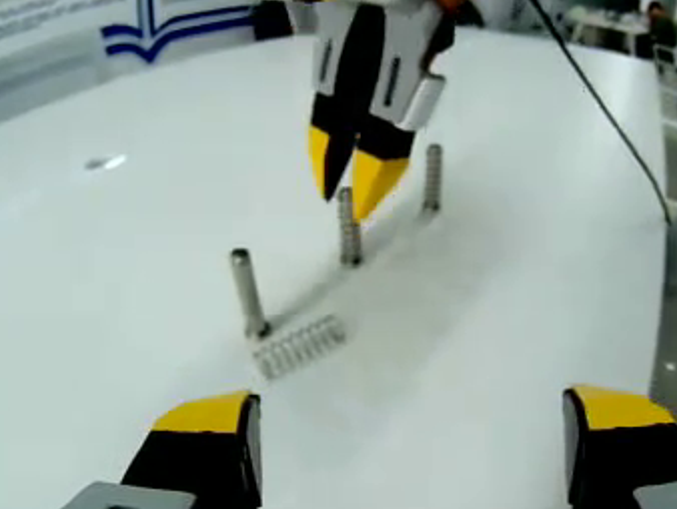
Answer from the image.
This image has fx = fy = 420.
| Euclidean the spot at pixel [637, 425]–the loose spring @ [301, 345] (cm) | 18.8 |
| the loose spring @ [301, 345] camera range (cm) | 24.0 |
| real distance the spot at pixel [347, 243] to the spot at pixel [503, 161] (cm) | 24.3 |
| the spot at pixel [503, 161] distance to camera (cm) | 43.5 |
